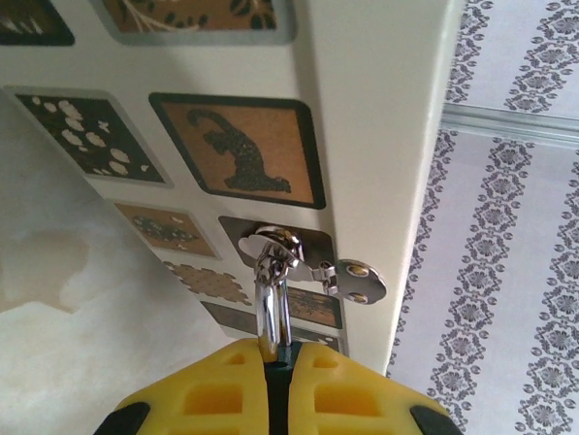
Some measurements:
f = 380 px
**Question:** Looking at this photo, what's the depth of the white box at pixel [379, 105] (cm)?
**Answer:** 5.1 cm.

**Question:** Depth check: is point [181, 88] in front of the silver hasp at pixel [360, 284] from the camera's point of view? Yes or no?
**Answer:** Yes.

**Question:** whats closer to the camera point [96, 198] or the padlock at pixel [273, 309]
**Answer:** The padlock at pixel [273, 309].

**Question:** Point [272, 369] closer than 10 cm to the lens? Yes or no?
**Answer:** Yes.

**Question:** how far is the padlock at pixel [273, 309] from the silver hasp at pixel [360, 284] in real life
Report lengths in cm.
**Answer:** 2.4 cm.

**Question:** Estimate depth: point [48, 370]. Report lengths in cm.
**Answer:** 12.5 cm.

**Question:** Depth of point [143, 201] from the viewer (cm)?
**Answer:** 9.8 cm.

